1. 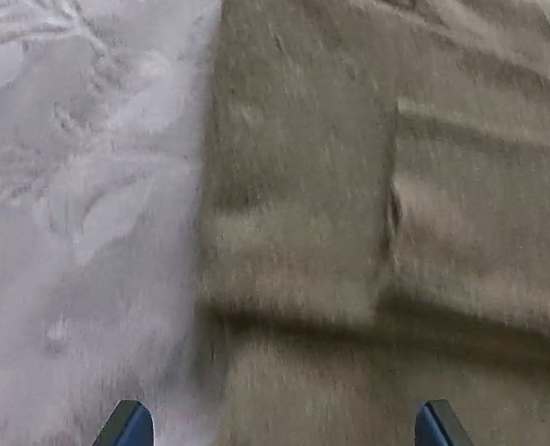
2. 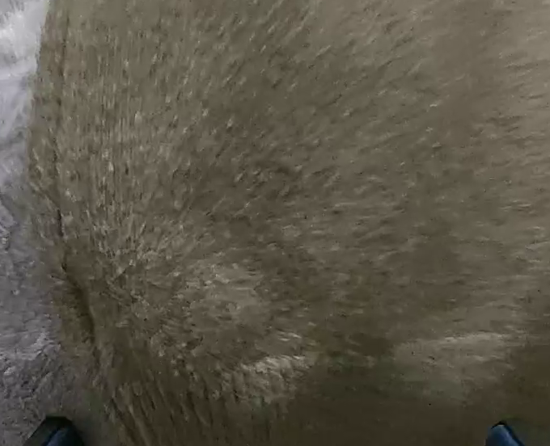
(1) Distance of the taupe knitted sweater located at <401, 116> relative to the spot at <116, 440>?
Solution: around 9.4 cm
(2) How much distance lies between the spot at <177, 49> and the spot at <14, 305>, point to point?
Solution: around 6.2 cm
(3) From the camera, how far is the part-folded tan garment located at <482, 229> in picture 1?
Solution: around 15.4 cm
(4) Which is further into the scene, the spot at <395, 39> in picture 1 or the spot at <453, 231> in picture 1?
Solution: the spot at <395, 39> in picture 1
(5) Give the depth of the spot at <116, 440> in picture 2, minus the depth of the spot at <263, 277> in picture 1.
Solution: -4.8 cm
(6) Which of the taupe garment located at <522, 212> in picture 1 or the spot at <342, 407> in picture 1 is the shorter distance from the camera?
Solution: the spot at <342, 407> in picture 1
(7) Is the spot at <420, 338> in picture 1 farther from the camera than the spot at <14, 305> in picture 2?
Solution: yes
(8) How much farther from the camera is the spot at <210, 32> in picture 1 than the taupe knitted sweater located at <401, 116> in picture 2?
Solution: 9.1 cm
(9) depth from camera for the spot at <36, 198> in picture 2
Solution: around 9.0 cm
